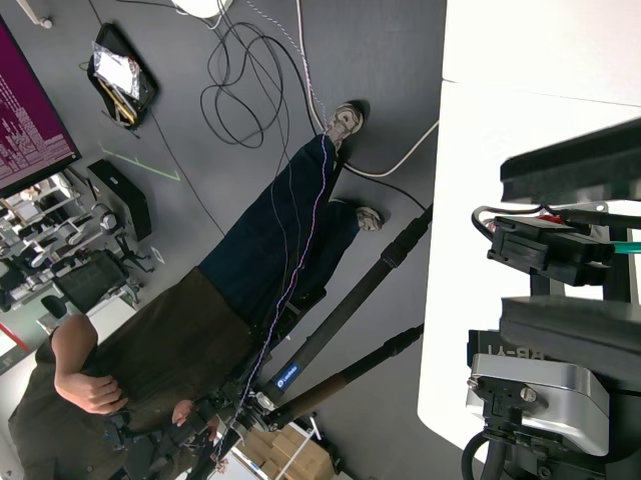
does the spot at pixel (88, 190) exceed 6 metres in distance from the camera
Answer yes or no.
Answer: No.
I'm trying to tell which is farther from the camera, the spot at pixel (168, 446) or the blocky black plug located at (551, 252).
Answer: The spot at pixel (168, 446).
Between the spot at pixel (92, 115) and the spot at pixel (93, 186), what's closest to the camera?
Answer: The spot at pixel (92, 115).
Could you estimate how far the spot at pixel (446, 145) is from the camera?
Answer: 0.50 metres.
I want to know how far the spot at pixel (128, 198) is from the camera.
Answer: 3.29 metres.
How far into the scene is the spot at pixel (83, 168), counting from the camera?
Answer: 3.69 metres.
